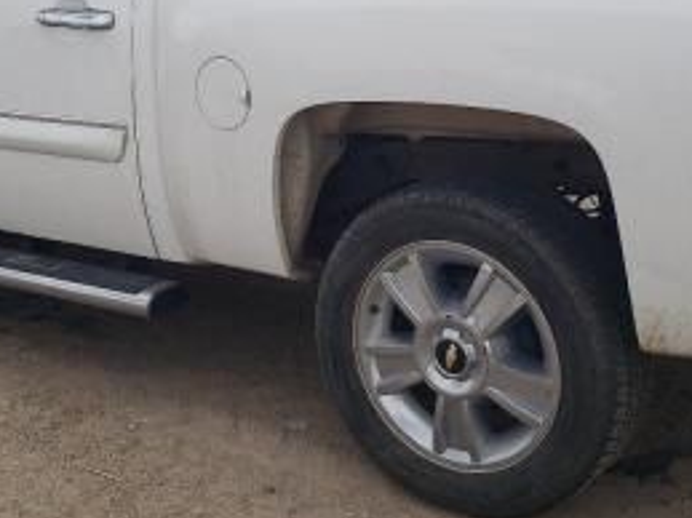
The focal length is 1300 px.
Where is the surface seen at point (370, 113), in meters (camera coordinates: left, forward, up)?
(-0.06, 3.29, 0.37)

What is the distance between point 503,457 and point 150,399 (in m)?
1.28

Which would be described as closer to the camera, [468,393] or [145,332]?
[468,393]

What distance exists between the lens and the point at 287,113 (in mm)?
3270

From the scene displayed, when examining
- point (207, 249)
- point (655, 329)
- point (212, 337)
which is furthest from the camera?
point (212, 337)

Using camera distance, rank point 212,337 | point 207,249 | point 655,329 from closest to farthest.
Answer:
point 655,329 < point 207,249 < point 212,337

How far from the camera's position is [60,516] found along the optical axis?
133 inches

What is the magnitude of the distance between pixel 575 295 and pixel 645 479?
786mm

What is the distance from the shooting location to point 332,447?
375 cm

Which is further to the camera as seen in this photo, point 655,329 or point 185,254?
point 185,254

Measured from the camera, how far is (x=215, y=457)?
3695 mm

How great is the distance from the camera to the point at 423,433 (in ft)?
11.1

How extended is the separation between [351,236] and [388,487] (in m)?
0.69

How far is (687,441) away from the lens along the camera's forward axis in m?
3.76

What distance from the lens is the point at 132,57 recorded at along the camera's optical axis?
352 cm

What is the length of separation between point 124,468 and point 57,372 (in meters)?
0.74

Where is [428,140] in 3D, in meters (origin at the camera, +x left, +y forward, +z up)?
(-0.22, 3.42, 0.31)

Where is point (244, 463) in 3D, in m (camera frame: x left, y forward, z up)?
(0.28, 3.66, -0.56)

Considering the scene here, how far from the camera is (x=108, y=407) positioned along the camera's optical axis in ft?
13.2

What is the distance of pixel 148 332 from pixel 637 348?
2030 millimetres

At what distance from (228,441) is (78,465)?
16.7 inches

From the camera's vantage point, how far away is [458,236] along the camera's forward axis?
3147 mm

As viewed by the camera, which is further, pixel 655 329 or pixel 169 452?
pixel 169 452
